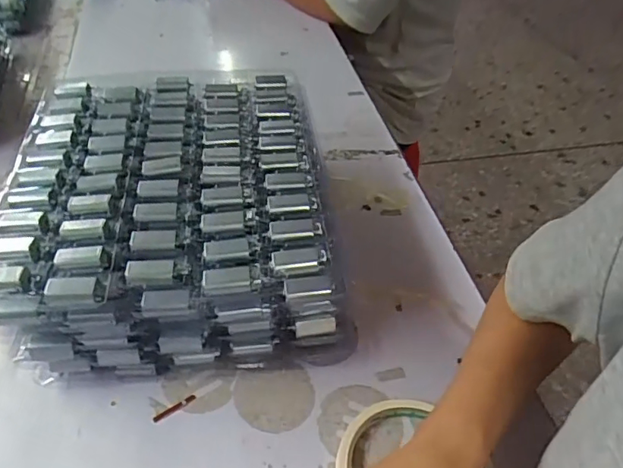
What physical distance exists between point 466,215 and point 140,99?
4.117ft

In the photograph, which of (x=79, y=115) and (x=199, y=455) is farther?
(x=79, y=115)

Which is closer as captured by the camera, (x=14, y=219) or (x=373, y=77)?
(x=14, y=219)

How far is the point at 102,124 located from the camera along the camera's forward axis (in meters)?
0.399

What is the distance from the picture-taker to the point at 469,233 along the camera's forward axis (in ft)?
4.874

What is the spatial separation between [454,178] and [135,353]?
1.459m

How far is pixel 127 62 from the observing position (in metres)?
0.986

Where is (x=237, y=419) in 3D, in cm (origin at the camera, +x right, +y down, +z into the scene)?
(-4.9, 12.2, 33.9)

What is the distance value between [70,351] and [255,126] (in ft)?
0.697

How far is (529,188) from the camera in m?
1.663

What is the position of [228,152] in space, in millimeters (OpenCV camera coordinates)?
(-61, -60, 377)

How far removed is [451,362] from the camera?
37.7cm

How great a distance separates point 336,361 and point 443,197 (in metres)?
1.311

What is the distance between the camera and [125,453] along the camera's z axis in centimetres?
32.1

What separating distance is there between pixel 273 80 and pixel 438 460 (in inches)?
12.82

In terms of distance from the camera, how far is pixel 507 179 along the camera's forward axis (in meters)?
1.649

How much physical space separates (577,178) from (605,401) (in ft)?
5.334

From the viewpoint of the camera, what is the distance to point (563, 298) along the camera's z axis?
0.291 meters

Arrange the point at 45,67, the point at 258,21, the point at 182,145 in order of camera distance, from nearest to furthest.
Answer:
the point at 182,145
the point at 45,67
the point at 258,21

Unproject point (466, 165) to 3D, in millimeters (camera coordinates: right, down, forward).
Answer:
(496, -221, 1699)

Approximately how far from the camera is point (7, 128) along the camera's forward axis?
0.573 m

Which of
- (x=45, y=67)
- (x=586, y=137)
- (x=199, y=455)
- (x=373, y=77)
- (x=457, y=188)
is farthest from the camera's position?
(x=586, y=137)

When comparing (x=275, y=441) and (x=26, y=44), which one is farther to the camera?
(x=26, y=44)
